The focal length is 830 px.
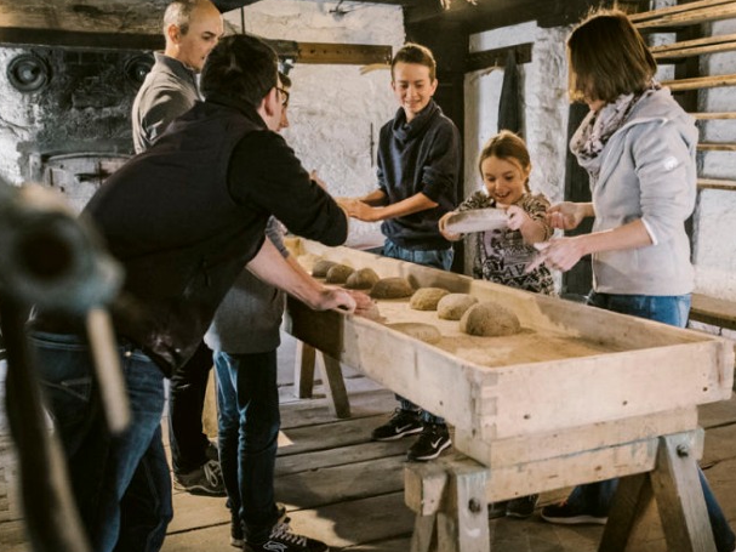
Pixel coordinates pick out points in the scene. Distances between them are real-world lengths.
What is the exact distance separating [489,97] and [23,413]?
8077 mm

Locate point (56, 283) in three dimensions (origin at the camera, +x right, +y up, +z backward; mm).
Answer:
(-140, -4, -390)

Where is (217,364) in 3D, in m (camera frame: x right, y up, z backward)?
(-0.52, -0.31, -2.93)

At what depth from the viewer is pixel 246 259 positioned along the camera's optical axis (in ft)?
7.29

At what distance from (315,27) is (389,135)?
12.2ft

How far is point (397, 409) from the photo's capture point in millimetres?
4221

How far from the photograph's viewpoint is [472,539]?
191 cm

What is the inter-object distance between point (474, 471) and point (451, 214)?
57.3 inches

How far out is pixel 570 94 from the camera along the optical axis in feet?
8.95

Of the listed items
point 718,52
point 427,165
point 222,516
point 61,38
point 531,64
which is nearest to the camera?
point 222,516

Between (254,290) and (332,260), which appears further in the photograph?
(332,260)

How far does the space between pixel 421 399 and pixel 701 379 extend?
0.71 meters

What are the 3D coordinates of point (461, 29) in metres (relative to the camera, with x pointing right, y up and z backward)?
(0.93, 2.43, -8.28)

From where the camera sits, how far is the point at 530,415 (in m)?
1.87

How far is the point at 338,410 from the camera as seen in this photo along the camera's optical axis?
4.45 m

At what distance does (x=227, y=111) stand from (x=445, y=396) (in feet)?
3.00

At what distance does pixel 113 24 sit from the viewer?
645 centimetres

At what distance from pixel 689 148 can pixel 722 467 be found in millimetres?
1760

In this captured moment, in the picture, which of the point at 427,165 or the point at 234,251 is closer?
the point at 234,251

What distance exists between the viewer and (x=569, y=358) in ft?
6.73

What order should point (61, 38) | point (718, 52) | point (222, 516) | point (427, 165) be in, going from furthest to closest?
point (61, 38) → point (718, 52) → point (427, 165) → point (222, 516)

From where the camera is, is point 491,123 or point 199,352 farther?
point 491,123

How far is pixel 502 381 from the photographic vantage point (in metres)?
1.82
